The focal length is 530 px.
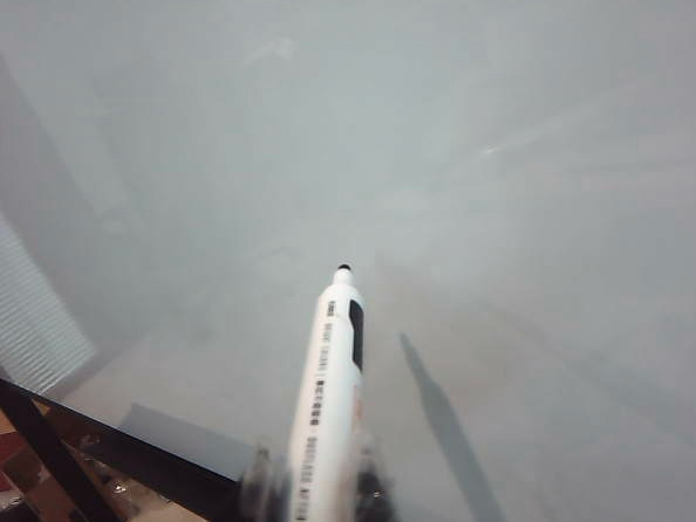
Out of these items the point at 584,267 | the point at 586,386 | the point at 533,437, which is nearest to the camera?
the point at 584,267

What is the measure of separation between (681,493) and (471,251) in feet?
0.38

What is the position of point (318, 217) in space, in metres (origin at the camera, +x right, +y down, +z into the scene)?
(-0.013, -0.019, 0.233)

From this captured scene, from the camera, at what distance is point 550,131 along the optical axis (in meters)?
0.15

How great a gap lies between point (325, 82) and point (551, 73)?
0.09m

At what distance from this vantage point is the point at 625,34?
0.426 feet

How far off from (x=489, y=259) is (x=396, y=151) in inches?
2.00

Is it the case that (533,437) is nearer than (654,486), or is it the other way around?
(654,486)

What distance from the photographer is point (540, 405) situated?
0.21 m

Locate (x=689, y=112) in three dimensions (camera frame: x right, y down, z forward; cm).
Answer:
(8.4, -3.6, 12.9)

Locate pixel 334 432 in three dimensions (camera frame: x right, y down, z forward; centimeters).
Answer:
(-0.3, 3.5, 10.8)

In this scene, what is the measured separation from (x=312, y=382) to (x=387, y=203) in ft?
0.33

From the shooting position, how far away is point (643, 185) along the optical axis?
0.14m

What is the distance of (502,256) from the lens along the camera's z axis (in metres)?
0.18

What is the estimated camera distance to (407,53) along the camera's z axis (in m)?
0.17

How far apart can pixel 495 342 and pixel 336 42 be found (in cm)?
12.6

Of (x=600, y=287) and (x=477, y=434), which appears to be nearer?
(x=600, y=287)

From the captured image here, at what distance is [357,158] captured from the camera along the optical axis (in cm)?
20.3

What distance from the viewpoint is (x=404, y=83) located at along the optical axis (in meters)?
0.18

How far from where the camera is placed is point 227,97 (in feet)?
0.77

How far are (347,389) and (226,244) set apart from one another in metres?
0.18

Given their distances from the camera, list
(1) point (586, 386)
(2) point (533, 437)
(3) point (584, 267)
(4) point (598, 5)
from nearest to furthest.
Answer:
(4) point (598, 5) < (3) point (584, 267) < (1) point (586, 386) < (2) point (533, 437)

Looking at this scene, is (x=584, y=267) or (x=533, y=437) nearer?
(x=584, y=267)
